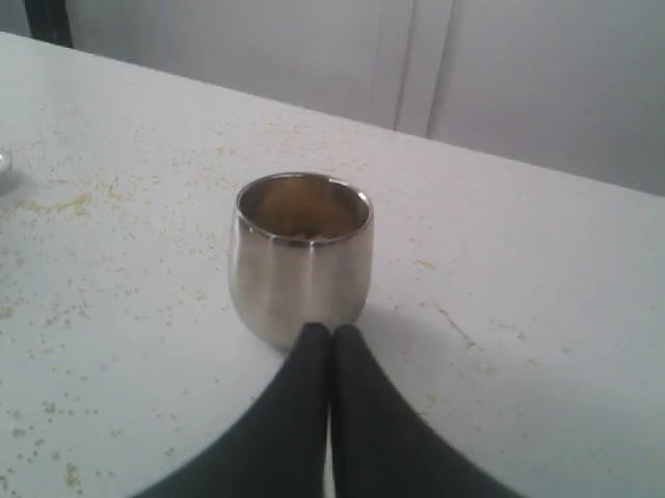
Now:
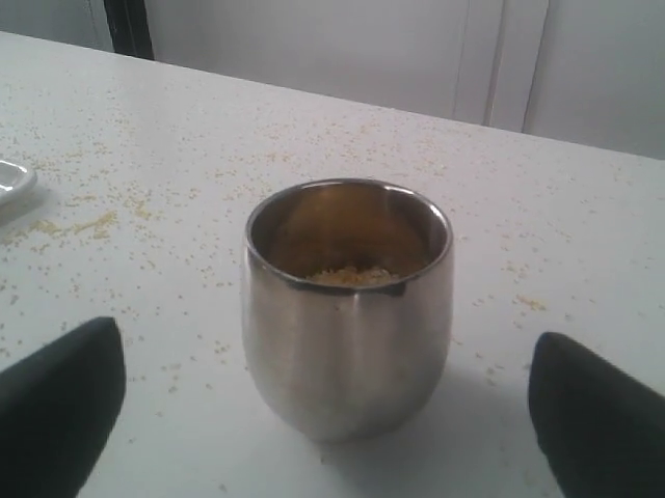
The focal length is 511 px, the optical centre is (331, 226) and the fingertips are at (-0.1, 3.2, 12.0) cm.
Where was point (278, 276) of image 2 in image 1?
[262, 234]
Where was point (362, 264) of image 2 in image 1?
[309, 232]
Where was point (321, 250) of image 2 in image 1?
[284, 221]
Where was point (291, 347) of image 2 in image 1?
[269, 281]
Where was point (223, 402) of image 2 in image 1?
[209, 330]
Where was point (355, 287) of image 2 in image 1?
[311, 242]
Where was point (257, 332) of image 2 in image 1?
[244, 274]
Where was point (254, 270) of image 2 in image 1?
[242, 231]
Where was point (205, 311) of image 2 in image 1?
[183, 271]
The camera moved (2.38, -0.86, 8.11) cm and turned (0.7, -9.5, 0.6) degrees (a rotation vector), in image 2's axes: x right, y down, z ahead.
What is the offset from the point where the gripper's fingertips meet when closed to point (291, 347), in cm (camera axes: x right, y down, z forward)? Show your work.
Same point in image 1: (269, 281)
Lens distortion: small
Without the rotation = (269, 281) rotated by (-0.7, 9.5, -0.6) degrees = (355, 287)
Shift in x = 355 - 291 = 64 px
Pixels from centre = 355 - 331 = 24 px
Depth = (focal length * move right - pixels from centre * move ahead) / shift = (511 * 2.38 - 24 * 8.11) / 64 = (1216.18 - 194.64) / 64 = 1021.54 / 64 = 16.0 cm
Right of the camera = (x - centre x) * depth / focal length = (291 - 331) * 16.0 / 511 = -1.3 cm
Down from the camera = (y - centre y) * depth / focal length = (347 - 226) * 16.0 / 511 = 3.8 cm
From the fingertips = (right, down, depth) - fingertips = (-1.3, 3.8, 16.0) - (-0.1, 3.2, 12.0) = (-1.2, 0.6, 4.0) cm
Would the fingertips close on that exact spot? no
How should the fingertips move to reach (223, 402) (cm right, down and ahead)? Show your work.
Same point in image 1: (209, 330)
Lens distortion: small
Without the rotation = (209, 330) rotated by (-0.7, 9.5, -0.6) degrees = (297, 335)
Shift in x = 297 - 223 = 74 px
Pixels from centre = 297 - 331 = -34 px
Depth = (focal length * move right - pixels from centre * move ahead) / shift = (511 * 2.38 - (-34) * 8.11) / 74 = (1216.18 - (-275.74)) / 74 = 1491.92 / 74 = 20.2 cm
Right of the camera = (x - centre x) * depth / focal length = (223 - 331) * 20.2 / 511 = -4.3 cm
Down from the camera = (y - centre y) * depth / focal length = (402 - 226) * 20.2 / 511 = 7.0 cm
From the fingertips = (right, down, depth) - fingertips = (-4.3, 7.0, 20.2) - (-0.1, 3.2, 12.0) = (-4.2, 3.8, 8.2) cm
Would the fingertips close on that exact spot? no
